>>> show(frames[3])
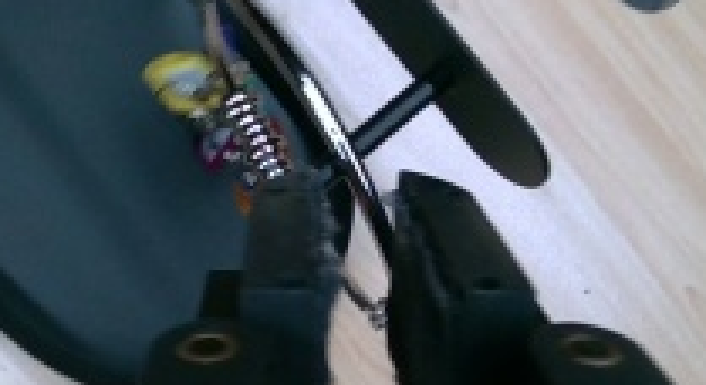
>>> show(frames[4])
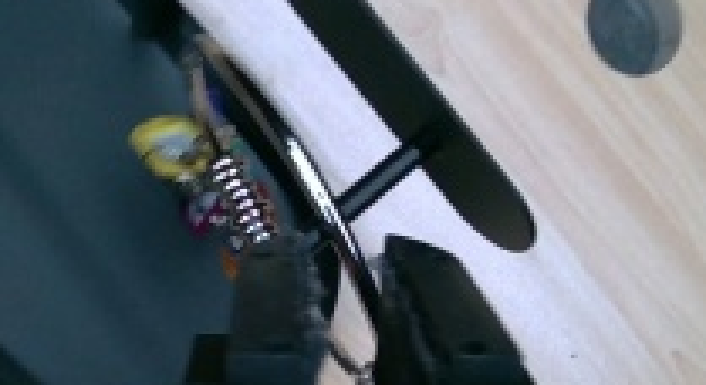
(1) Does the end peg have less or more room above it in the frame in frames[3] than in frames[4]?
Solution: less
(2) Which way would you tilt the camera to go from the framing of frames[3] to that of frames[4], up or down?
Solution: up
